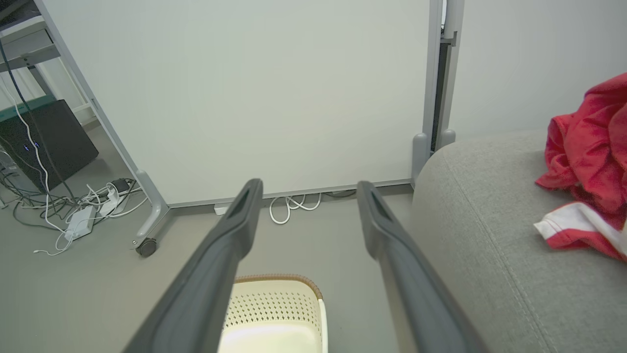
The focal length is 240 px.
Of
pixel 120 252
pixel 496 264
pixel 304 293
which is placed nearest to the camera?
pixel 496 264

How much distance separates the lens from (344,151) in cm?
75.6

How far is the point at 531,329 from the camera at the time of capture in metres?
0.194

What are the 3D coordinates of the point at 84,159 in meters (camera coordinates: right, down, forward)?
(-1.687, -0.115, 1.722)

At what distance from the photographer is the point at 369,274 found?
0.625 meters

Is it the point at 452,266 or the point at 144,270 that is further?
the point at 144,270

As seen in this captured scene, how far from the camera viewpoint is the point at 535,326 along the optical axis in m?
0.193

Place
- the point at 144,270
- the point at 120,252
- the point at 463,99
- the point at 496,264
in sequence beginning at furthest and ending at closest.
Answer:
the point at 120,252 > the point at 144,270 > the point at 463,99 > the point at 496,264

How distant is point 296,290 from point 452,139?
60.9cm

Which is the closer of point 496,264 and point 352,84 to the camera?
point 496,264

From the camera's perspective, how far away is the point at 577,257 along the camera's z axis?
8.23 inches

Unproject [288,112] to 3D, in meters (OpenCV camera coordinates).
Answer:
(-0.067, -0.180, 0.695)

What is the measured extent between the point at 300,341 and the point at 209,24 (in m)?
0.767

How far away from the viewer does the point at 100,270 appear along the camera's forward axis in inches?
31.46

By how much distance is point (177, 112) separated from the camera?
2.338ft

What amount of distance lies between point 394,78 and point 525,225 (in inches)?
19.10

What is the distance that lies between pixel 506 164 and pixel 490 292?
197 millimetres

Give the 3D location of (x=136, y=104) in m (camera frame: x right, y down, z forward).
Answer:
(-0.524, -0.211, 0.704)

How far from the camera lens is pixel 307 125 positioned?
0.713 metres

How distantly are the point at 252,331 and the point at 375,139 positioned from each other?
60.0cm

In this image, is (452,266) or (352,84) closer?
(452,266)

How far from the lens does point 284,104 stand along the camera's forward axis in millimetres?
683

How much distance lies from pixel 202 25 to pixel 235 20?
0.087m
